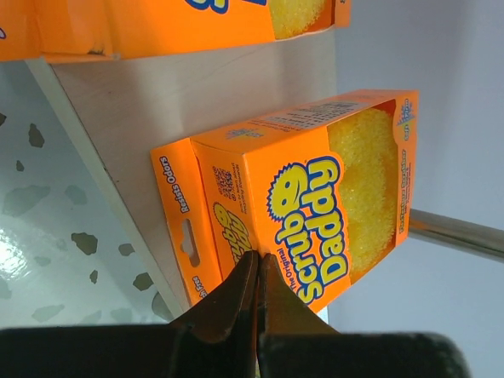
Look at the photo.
| remaining TCP advance to the thick sponge pack at [362, 138] (millimetres) | 56 |
| tool tip to the orange smiley-sponge pack at [307, 183] (millimetres) | 41 |
| left/right shift for the thick sponge pack at [362, 138] (millimetres; count left as positive) | -51 |
